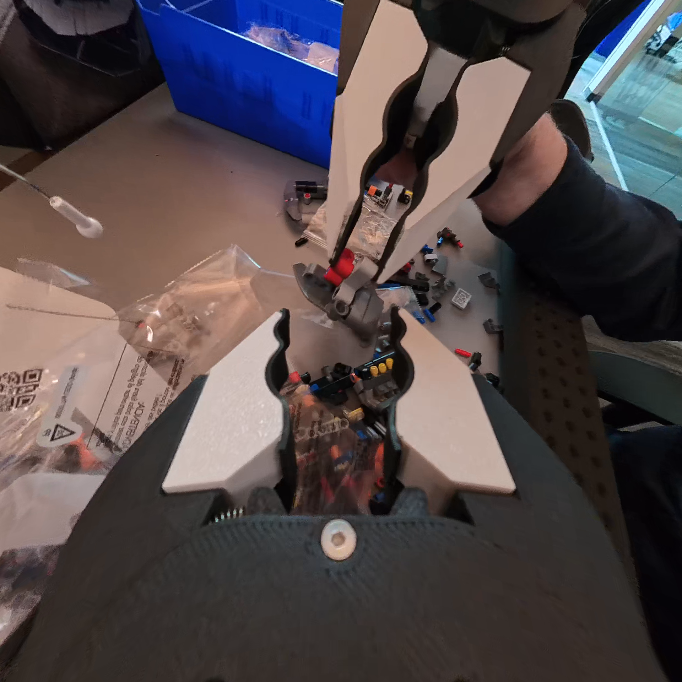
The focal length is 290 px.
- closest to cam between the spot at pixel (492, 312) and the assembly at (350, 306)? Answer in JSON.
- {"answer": "assembly at (350, 306)"}
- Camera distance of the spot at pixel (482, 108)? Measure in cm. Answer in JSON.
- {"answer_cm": 11.5}
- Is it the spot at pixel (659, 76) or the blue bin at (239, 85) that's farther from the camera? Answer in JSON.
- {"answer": "spot at pixel (659, 76)"}
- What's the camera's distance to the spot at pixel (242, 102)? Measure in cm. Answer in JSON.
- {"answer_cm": 33.8}
